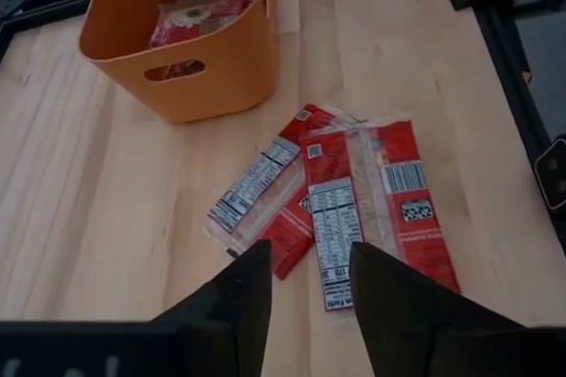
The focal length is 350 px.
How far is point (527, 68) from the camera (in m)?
0.350
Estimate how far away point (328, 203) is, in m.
0.307
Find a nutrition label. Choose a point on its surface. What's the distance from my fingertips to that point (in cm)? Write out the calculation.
Where the fingertips would meet: pixel (316, 258), depth ≈ 11.0 cm
Nutrition label: pixel (333, 203), depth ≈ 30.5 cm
Ahead = object depth − fingertip depth = 30.5 − 11.0 = 19.5 cm
Right of the fingertips ≈ 3.3 cm
Down from the fingertips ≈ -1.4 cm
Straight-line distance = √(ahead² + right² + down²) = √(19.5² + 3.3² + (-1.4)²) = 19.8 cm
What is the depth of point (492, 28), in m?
0.386
